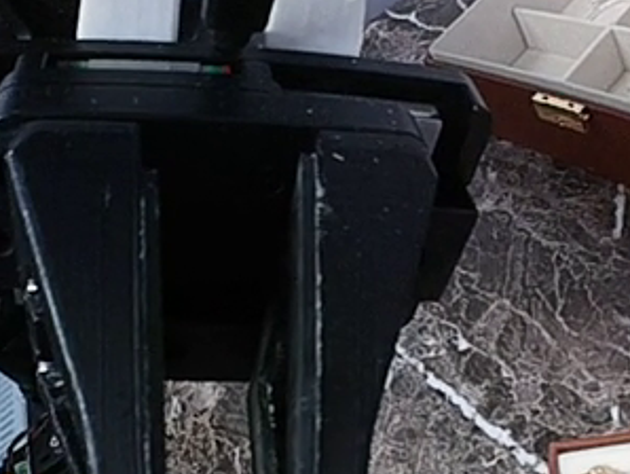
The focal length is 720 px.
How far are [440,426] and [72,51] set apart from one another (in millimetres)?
279

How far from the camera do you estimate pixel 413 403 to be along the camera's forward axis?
36.4cm

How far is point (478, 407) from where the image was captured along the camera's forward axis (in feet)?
1.127

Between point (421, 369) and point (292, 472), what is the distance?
29.5 centimetres

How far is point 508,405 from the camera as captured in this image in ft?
1.103

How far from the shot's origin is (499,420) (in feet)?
1.093

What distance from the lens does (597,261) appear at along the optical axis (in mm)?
363

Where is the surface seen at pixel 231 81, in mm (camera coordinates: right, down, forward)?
(-14, -26, 120)

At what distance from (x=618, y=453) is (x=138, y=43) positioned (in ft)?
0.801

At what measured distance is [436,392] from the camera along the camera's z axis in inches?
14.25

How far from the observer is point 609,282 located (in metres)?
0.350

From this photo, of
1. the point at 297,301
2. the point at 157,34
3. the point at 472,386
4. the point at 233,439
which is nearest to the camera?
the point at 297,301

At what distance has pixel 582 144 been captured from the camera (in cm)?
38.9

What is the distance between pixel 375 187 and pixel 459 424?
261 mm

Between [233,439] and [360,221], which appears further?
[233,439]

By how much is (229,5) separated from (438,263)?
0.217 ft

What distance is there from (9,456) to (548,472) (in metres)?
0.399

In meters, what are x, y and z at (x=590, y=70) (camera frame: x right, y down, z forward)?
(0.169, -0.103, 0.417)

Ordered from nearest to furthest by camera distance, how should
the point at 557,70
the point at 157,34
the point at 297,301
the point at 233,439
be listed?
1. the point at 297,301
2. the point at 157,34
3. the point at 233,439
4. the point at 557,70

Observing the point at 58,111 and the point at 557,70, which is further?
the point at 557,70

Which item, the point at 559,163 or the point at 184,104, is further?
the point at 559,163

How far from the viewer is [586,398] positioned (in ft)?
1.037

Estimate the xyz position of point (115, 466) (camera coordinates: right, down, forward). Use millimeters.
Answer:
(-24, 28, 82)
